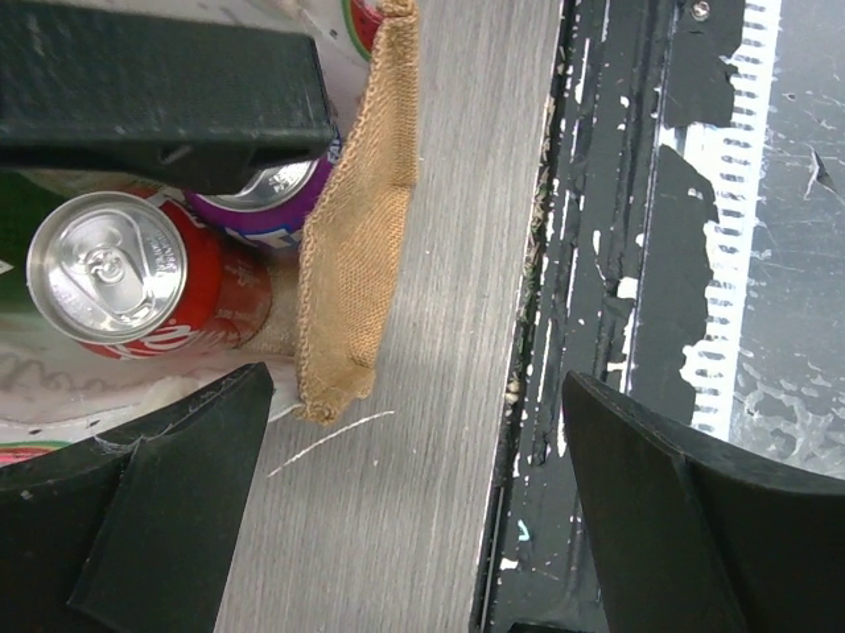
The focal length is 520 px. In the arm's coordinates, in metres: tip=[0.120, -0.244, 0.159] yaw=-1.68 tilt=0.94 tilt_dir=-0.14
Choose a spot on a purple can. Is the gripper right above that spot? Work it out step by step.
Purple can: at (266, 216)
Spot straight below the gripper: (407, 361)
Gap right in the image ≈ -0.054 m
Gap up in the image ≈ 0.056 m
Image right, in the arm's axes = (cos(yaw), sin(yaw)) = (cos(-1.68), sin(-1.68)) = (-0.109, -0.994)
Image up, in the arm's axes = (-sin(yaw), cos(yaw)) = (0.994, -0.109)
Move = gap right × image right + gap up × image up = -0.054 × (-0.109, -0.994) + 0.056 × (0.994, -0.109) = (0.062, 0.048) m
Goal = tip + move = (0.120, -0.244) + (0.062, 0.048) = (0.182, -0.196) m
Length of the move = √(0.062² + 0.048²) = 0.078 m
Lined up (within 0.02 m)? 0.078 ≥ 0.02, so no
